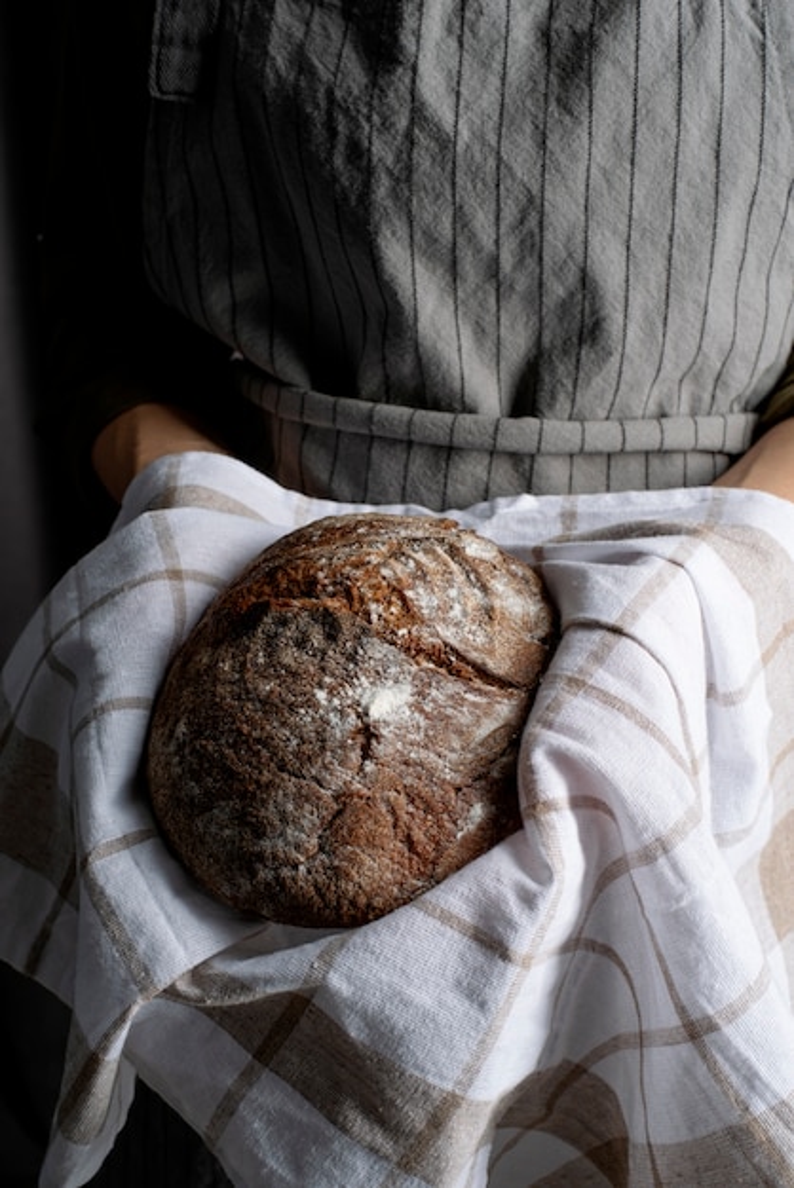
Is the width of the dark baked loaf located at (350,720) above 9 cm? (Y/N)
Y
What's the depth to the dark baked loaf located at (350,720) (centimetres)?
It's 87.9 cm away.
